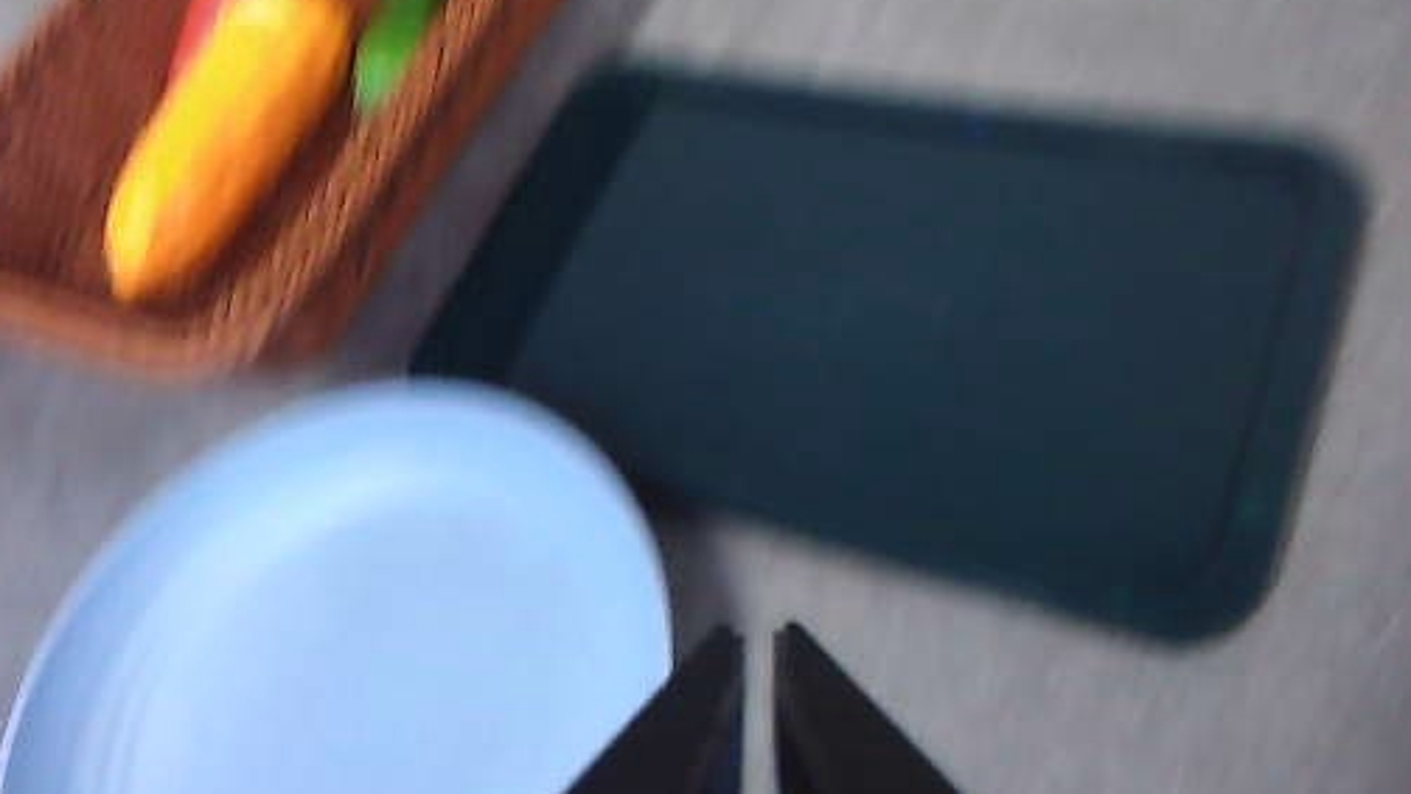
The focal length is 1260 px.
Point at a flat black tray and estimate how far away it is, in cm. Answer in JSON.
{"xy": [929, 338], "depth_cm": 37.5}
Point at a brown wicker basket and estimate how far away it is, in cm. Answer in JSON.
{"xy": [1, 225], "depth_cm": 48.0}
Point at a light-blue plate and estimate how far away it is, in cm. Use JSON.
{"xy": [326, 685], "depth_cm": 37.0}
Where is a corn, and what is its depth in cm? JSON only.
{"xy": [228, 127], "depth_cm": 45.5}
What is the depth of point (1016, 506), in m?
0.340
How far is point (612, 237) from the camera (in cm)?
43.1
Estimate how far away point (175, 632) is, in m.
0.383
